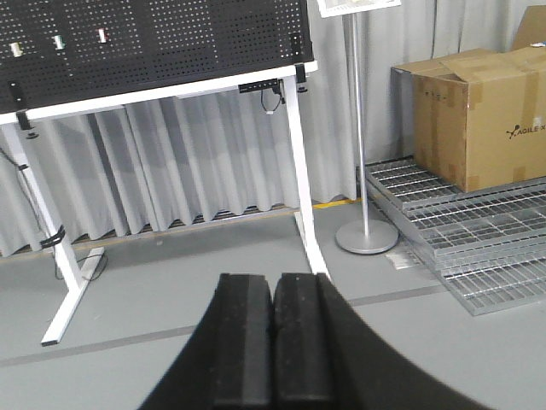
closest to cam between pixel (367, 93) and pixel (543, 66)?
pixel (543, 66)
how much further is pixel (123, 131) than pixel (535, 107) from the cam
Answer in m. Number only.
0.38
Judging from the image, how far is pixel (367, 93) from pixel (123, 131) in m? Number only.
1.23
